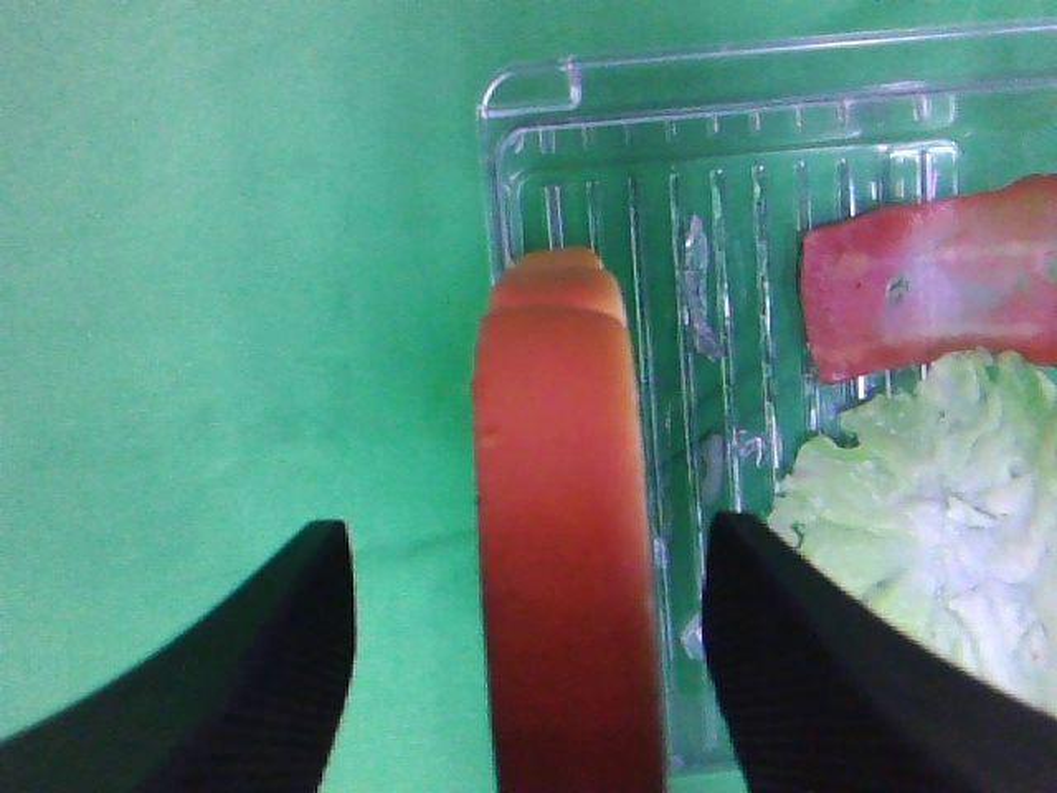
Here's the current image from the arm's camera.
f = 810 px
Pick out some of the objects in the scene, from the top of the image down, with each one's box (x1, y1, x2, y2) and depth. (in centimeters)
1. clear plastic tray: [479, 20, 1057, 773], 21.7 cm
2. green lettuce: [768, 350, 1057, 712], 21.7 cm

